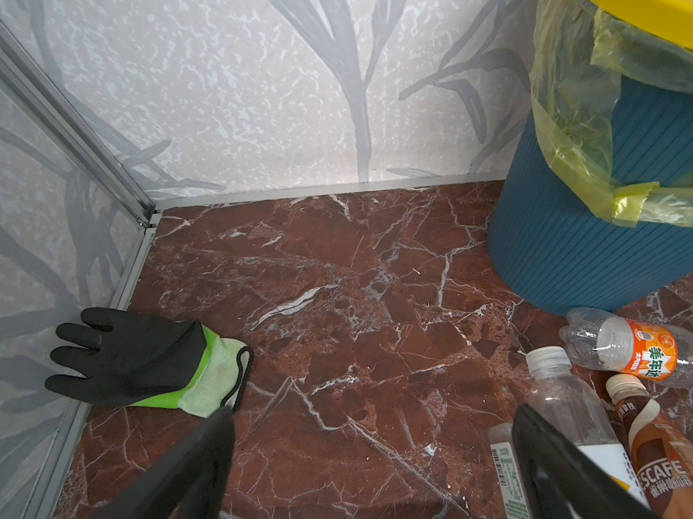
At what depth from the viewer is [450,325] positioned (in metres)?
0.363

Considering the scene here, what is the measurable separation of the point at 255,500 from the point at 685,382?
1.474 ft

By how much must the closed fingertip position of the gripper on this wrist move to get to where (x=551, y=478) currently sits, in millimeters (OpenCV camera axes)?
(45, 2, -24)

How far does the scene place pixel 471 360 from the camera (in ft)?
1.110

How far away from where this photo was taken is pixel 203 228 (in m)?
0.482

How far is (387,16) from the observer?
0.345 m

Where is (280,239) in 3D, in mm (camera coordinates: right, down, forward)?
(-99, -28, 459)

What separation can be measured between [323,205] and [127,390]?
1.086ft

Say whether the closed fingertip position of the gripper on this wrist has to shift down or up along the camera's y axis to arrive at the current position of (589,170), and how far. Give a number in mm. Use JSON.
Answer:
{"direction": "up", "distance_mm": 114}

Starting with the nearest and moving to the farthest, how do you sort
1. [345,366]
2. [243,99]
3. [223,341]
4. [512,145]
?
[345,366]
[223,341]
[243,99]
[512,145]

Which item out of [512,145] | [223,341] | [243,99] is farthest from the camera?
[512,145]

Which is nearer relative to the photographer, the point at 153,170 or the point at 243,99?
the point at 243,99

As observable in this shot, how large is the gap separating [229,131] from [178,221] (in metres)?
0.159

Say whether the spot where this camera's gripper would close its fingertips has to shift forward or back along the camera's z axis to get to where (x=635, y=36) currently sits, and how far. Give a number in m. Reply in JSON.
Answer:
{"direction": "forward", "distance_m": 0.049}

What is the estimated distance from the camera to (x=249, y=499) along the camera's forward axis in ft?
0.963

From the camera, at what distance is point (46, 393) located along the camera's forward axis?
384 millimetres

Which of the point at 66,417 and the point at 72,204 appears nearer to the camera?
the point at 66,417

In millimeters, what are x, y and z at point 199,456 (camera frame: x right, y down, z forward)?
(-38, 49, 81)

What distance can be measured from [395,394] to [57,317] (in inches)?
17.20

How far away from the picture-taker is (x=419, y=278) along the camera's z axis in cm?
40.1

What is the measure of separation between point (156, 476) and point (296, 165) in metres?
0.478

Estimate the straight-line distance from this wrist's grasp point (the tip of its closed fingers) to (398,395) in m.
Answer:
0.256

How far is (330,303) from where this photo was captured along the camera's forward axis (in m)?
0.395

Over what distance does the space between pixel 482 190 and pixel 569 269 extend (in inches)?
8.78

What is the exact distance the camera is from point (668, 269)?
0.243m

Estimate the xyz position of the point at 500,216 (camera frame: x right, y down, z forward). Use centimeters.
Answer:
(20.2, -5.3, 36.5)

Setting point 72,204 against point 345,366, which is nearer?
point 345,366
